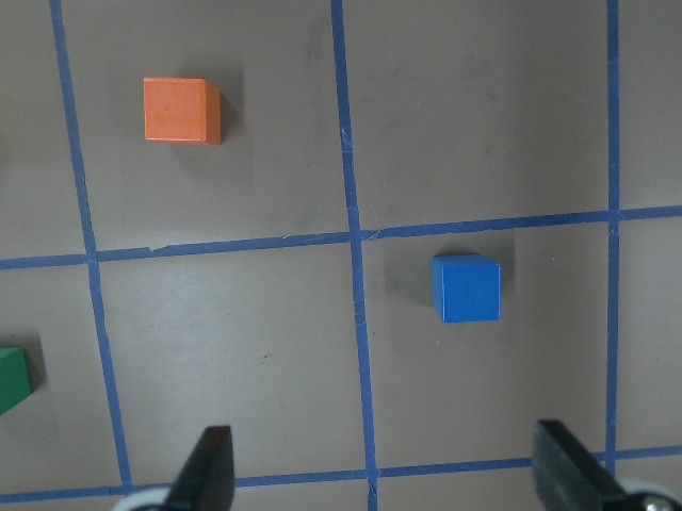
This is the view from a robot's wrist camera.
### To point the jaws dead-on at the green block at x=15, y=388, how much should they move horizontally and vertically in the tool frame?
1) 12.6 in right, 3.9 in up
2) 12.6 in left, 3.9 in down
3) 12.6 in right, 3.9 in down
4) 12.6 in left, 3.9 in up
2

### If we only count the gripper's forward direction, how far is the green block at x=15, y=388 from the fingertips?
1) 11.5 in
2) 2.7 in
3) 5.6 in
1

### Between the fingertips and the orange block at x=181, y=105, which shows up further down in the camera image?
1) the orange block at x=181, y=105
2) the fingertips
2

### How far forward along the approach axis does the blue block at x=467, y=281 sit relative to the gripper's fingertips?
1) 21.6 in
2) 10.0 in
2

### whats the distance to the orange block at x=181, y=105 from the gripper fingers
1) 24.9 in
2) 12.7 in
2

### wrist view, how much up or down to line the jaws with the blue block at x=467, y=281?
0.3 in up

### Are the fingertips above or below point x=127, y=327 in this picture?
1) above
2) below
2

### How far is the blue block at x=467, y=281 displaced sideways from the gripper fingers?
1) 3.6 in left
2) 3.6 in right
2

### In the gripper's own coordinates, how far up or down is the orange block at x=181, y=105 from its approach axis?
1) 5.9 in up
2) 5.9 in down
1

